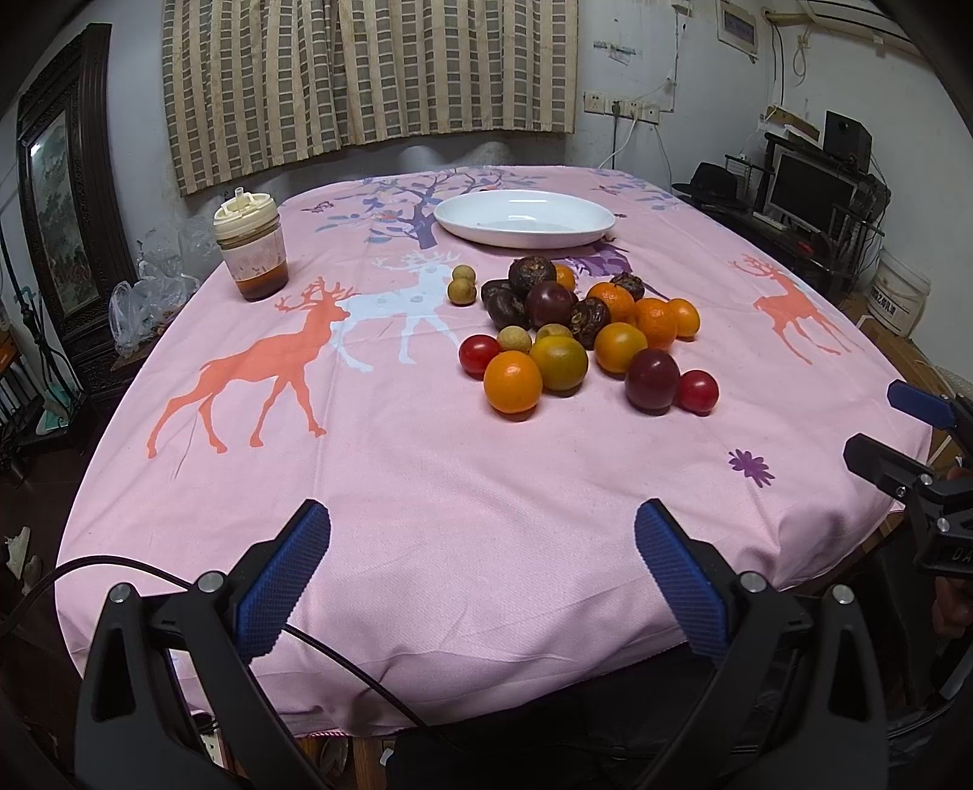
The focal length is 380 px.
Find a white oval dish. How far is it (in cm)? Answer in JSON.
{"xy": [498, 217], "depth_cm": 52.6}
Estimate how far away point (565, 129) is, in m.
0.989
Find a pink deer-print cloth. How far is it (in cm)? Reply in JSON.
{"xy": [484, 577], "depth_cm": 15.3}
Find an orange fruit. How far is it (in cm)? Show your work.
Location: (511, 380)
Opposite edges: (504, 351), (520, 412)
Size in pixels = √((520 - 504)² + (412 - 351)²) = 63 px
True size ≈ 3.9 cm
Distance = focal length × true size / size in pixels = 380 × 3.9 / 63 = 23.5 cm
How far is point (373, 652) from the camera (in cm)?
13.0
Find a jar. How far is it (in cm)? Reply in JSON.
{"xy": [248, 231], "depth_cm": 32.3}
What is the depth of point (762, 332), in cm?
31.1
